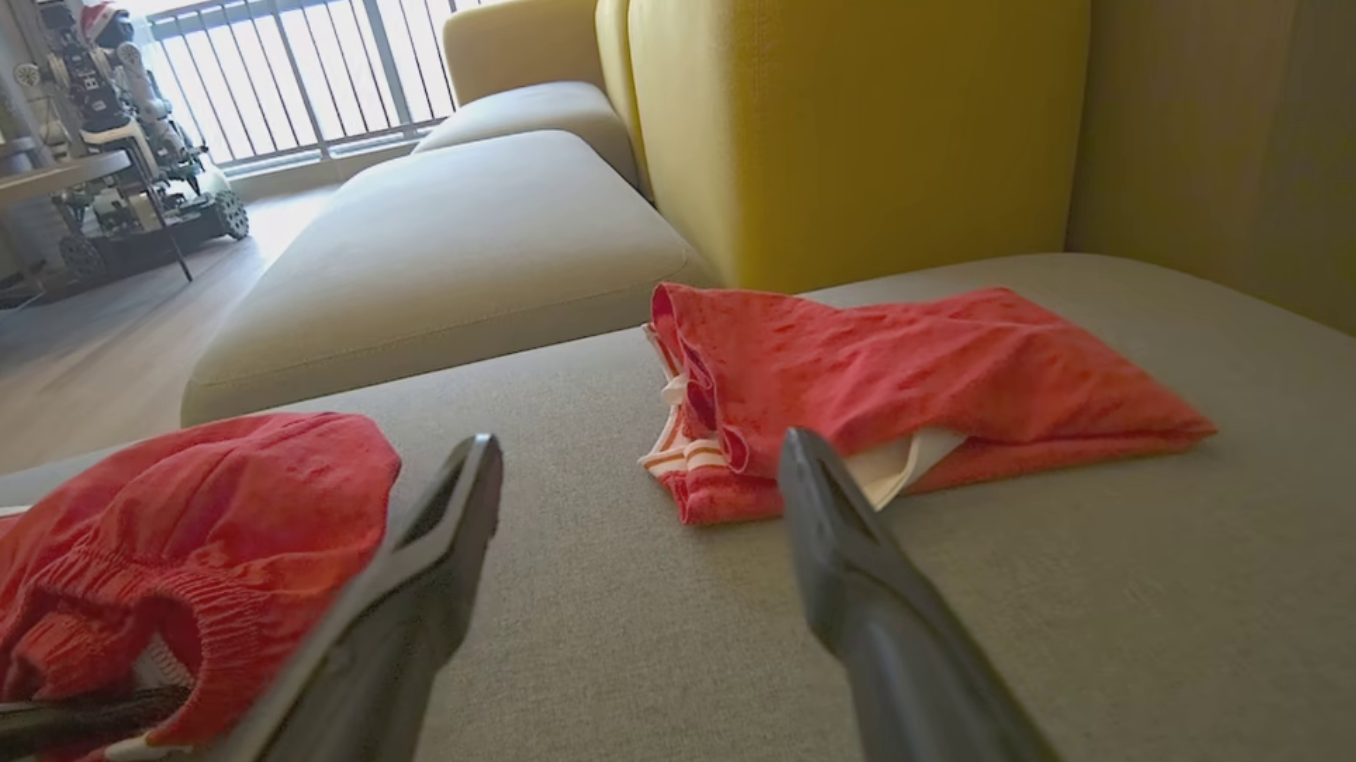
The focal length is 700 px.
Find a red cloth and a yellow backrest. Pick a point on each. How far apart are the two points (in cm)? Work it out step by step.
Red cloth: at (969, 363), depth ≈ 30.5 cm
Yellow backrest: at (862, 2), depth ≈ 55.7 cm
Difference across the image ≈ 28.2 cm
Depth difference = 55.7 - 30.5 = 25.2 cm
Distance = sqrt(difference across the image^2 + depth difference^2) = sqrt(28.2^2 + 25.2^2) = 37.8 cm
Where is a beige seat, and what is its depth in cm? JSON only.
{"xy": [488, 250], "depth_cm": 80.2}
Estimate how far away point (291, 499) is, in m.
0.25
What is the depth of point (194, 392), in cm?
69.4
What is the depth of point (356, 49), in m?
3.67
